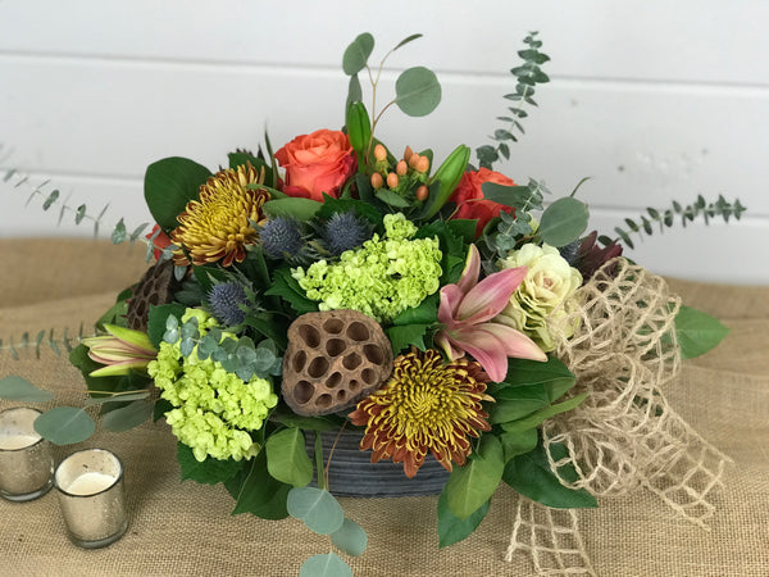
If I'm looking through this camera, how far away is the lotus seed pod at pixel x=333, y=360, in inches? 36.6 inches from the camera.
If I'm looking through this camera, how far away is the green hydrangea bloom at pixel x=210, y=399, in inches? 37.6 inches from the camera.
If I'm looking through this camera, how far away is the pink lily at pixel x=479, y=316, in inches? 38.2 inches from the camera.
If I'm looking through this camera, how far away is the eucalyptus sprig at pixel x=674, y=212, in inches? 45.4 inches from the camera.
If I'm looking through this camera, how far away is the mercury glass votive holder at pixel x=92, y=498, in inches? 39.2 inches from the camera.
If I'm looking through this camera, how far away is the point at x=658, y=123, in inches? 54.3 inches from the camera.
